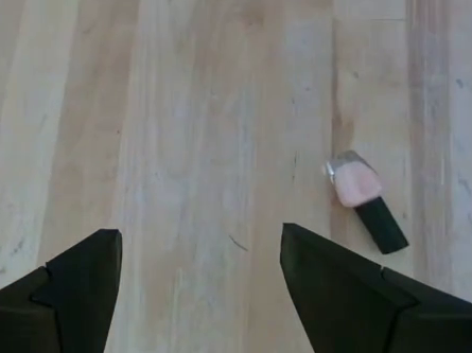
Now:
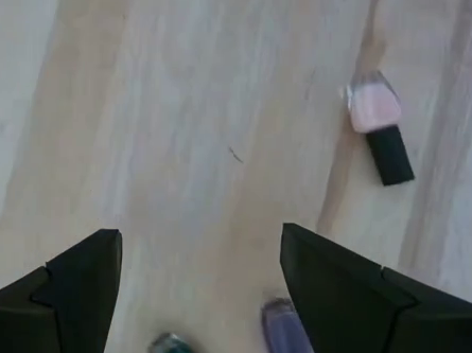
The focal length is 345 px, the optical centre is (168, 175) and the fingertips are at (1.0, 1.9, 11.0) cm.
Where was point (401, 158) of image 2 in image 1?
[392, 227]
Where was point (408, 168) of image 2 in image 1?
[401, 235]
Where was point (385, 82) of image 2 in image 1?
[360, 159]
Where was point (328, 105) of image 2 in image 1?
[313, 183]
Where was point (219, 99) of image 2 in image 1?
[213, 192]
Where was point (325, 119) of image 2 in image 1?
[313, 196]
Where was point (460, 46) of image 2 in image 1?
[419, 116]
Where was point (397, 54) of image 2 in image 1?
[365, 131]
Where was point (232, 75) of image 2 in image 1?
[222, 169]
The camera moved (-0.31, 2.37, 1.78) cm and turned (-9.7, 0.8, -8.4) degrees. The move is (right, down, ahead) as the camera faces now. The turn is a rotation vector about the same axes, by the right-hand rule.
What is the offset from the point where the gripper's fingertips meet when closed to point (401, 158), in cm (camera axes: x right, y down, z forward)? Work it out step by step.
In image 1: (392, 227)
Lens distortion: small
With the camera's turn undone = (392, 227) rotated by (9.7, -0.8, 8.4) degrees = (376, 199)
Parallax in y = 199 - 158 = 41 px
Pixels from centre = 199 - 175 = 24 px
Depth = (focal length · move down - pixels from centre · move ahead) / parallax = (345 · 2.37 - 24 · 1.78) / 41 = (817.65 - 42.72) / 41 = 774.93 / 41 = 18.9 cm
Right of the camera = (x - centre x) · depth / focal length = (401 - 168) · 18.9 / 345 = 12.8 cm
Down from the camera = (y - centre y) · depth / focal length = (158 - 175) · 18.9 / 345 = -0.9 cm
Offset = (right, down, depth) - fingertips = (12.8, -0.9, 18.9) - (1.0, 1.9, 11.0) = (11.8, -2.8, 7.9) cm
Between the fingers? no
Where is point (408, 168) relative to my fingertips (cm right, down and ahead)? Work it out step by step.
In image 1: (401, 235)
Lens distortion: small
With the camera's turn undone = (401, 235) rotated by (9.7, -0.8, 8.4) degrees = (382, 208)
Parallax in y = 208 - 168 = 40 px
Pixels from centre = 208 - 175 = 33 px
Depth = (focal length · move down - pixels from centre · move ahead) / parallax = (345 · 2.37 - 33 · 1.78) / 40 = (817.65 - 58.74) / 40 = 758.91 / 40 = 19.0 cm
Right of the camera ≈ 13.4 cm
Down from the camera ≈ -0.4 cm
Offset = (right, down, depth) - fingertips = (13.4, -0.4, 19.0) - (1.0, 1.9, 11.0) = (12.4, -2.3, 8.0) cm
Between the fingers? no
